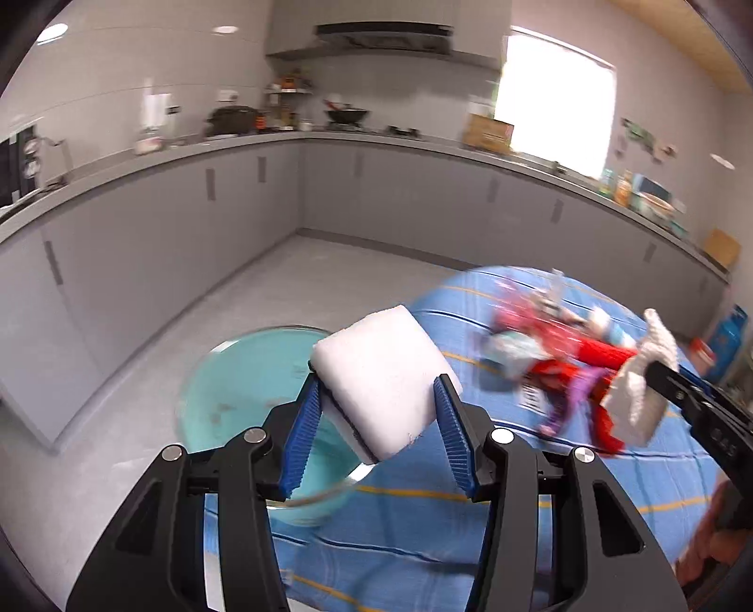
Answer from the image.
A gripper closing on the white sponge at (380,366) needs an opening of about 5.6 cm.
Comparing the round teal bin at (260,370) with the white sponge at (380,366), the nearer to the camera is the white sponge.
